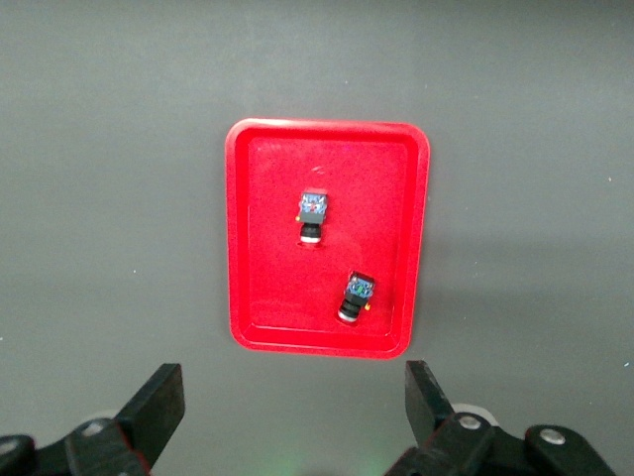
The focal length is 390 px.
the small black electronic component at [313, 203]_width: 3 cm
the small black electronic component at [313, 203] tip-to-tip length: 7 cm
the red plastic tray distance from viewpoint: 58 cm
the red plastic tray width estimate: 26 cm
